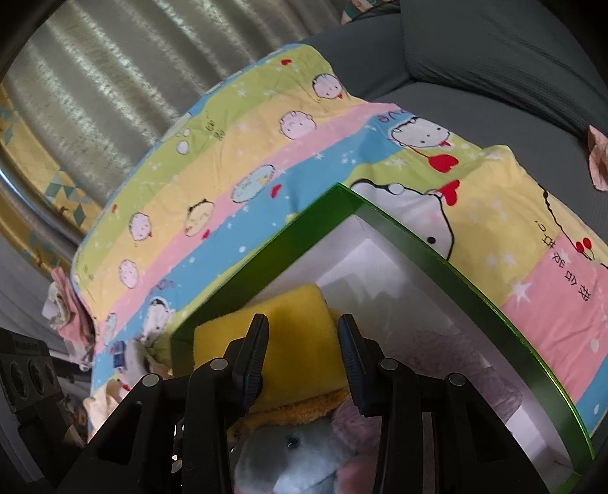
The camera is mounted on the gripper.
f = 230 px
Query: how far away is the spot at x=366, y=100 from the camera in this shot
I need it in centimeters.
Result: About 44 cm
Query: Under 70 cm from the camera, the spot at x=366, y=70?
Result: Yes
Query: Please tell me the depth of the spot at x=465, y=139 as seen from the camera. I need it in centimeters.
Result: About 24 cm
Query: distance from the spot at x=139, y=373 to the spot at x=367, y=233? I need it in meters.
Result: About 0.32 m
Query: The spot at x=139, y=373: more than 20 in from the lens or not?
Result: No
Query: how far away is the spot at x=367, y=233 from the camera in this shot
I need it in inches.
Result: About 8 in
